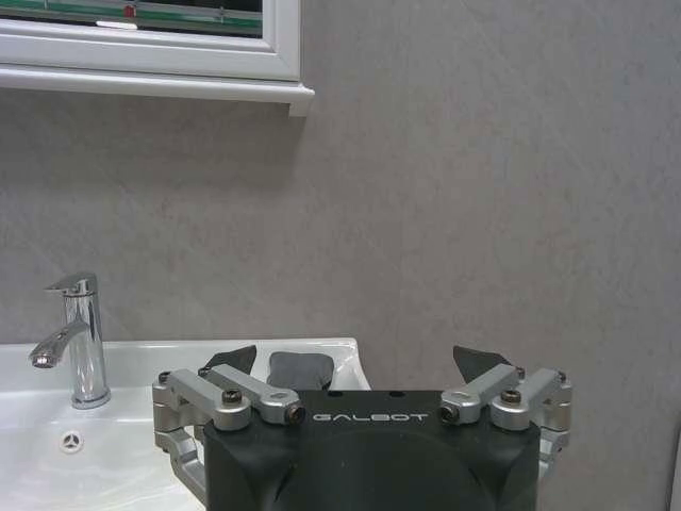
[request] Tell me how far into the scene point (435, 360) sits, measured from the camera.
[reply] Approx. 75.0 centimetres.
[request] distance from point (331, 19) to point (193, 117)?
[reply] Approx. 26.5 centimetres.
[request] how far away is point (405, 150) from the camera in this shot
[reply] Approx. 69.0 centimetres.
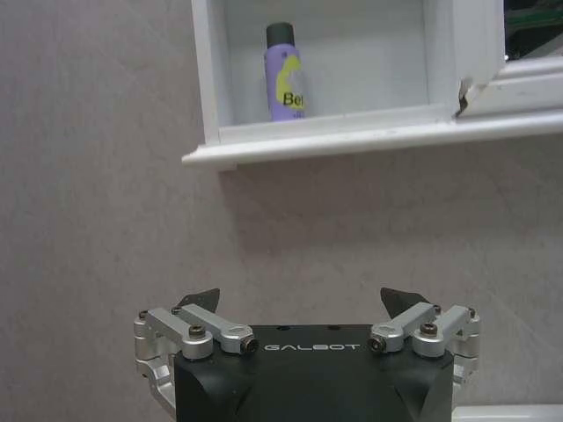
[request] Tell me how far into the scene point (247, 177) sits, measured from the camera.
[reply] Approx. 49.6 centimetres.
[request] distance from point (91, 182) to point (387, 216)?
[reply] Approx. 44.6 centimetres.
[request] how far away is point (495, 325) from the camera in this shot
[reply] Approx. 47.5 centimetres.
